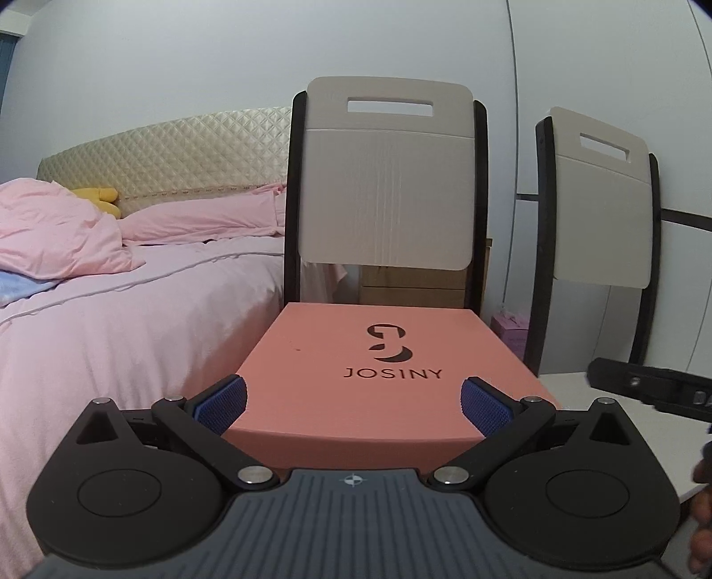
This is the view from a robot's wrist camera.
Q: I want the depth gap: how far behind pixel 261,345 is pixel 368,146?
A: 148 mm
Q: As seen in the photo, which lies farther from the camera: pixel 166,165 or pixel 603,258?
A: pixel 166,165
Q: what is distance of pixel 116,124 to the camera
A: 1214 mm
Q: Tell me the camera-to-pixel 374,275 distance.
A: 984 mm
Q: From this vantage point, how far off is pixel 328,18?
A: 1102 mm
